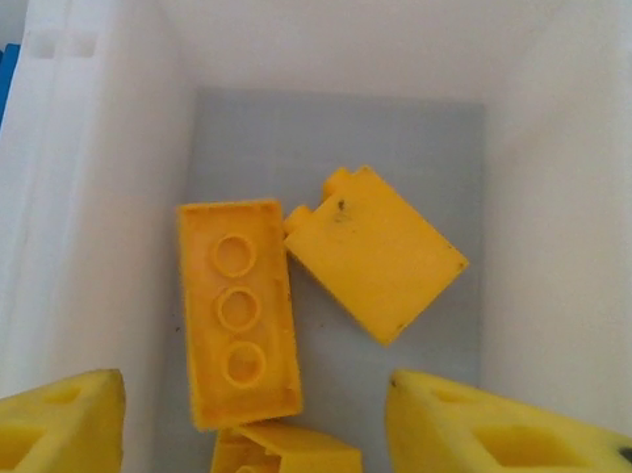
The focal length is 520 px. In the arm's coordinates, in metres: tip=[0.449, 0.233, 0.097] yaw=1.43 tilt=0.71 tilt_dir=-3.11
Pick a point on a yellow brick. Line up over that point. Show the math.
Yellow brick: at (277, 472)
Where the gripper would land: (277, 377)
Gap right in the image ≈ -0.002 m
Gap up in the image ≈ -0.024 m
Image right, in the arm's axes = (cos(yaw), sin(yaw)) = (cos(1.43), sin(1.43)) = (0.140, 0.990)
Image up, in the arm's axes = (-sin(yaw), cos(yaw)) = (-0.990, 0.140)
Move = gap right × image right + gap up × image up = -0.002 × (0.140, 0.990) + (-0.024) × (-0.990, 0.140) = (0.023, -0.005) m
Goal = tip + move = (0.449, 0.233) + (0.023, -0.005) = (0.472, 0.228) m
Distance to move = √(0.023² + (-0.005)²) = 0.024 m
Already lined up (within 0.02 m)? 0.024 ≥ 0.02, so no
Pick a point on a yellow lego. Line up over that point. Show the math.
Yellow lego: at (364, 245)
Where the gripper would land: (277, 377)
Gap right in the image ≈ 0.024 m
Gap up in the image ≈ 0.034 m
Image right, in the arm's axes = (cos(yaw), sin(yaw)) = (cos(1.43), sin(1.43)) = (0.140, 0.990)
Image up, in the arm's axes = (-sin(yaw), cos(yaw)) = (-0.990, 0.140)
Move = gap right × image right + gap up × image up = 0.024 × (0.140, 0.990) + 0.034 × (-0.990, 0.140) = (-0.030, 0.029) m
Goal = tip + move = (0.449, 0.233) + (-0.030, 0.029) = (0.419, 0.262) m
Distance to move = √((-0.030)² + 0.029²) = 0.042 m
Already lined up (within 0.02 m)? 0.042 ≥ 0.02, so no
